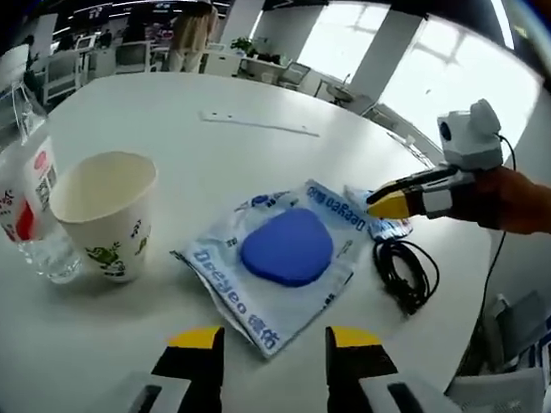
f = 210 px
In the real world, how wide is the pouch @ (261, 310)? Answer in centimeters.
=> About 12.9 centimeters, judging by the image.
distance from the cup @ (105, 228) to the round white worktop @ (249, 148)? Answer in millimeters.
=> 277 millimeters
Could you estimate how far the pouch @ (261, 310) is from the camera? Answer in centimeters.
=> Approximately 15.5 centimeters.
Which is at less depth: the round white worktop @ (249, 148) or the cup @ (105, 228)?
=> It looks like the cup is nearer.
